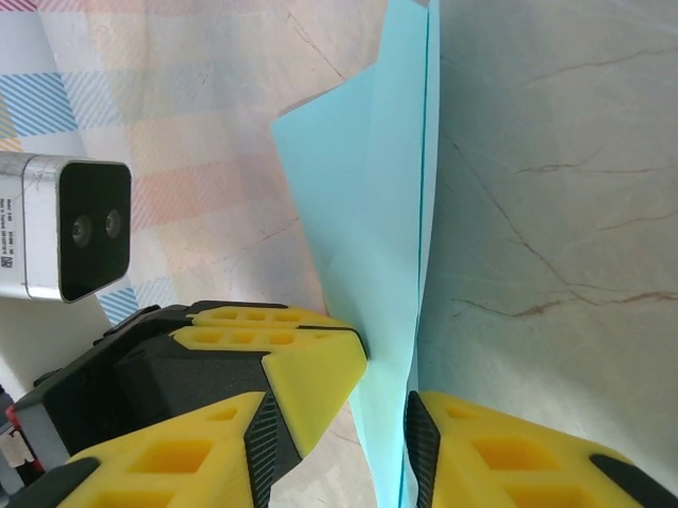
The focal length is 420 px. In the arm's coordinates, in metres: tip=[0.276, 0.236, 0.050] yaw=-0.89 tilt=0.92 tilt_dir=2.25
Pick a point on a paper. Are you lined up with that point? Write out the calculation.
Paper: at (356, 153)
Spot straight below the gripper: (458, 341)
Error right in the image: about -0.041 m
Error up in the image: about 0.045 m
Image right, in the arm's axes = (cos(yaw), sin(yaw)) = (cos(-0.89), sin(-0.89)) = (0.629, -0.777)
Image up, in the arm's axes = (-sin(yaw), cos(yaw)) = (0.777, 0.629)
Move = error right * image right + error up * image up = -0.041 * (0.629, -0.777) + 0.045 * (0.777, 0.629) = (0.009, 0.060) m
New position = tip + move = (0.276, 0.236) + (0.009, 0.060) = (0.285, 0.296) m
Length of the move = sqrt(0.009^2 + 0.060^2) = 0.061 m
Lined up (within 0.02 m)? 0.061 >= 0.02, so no
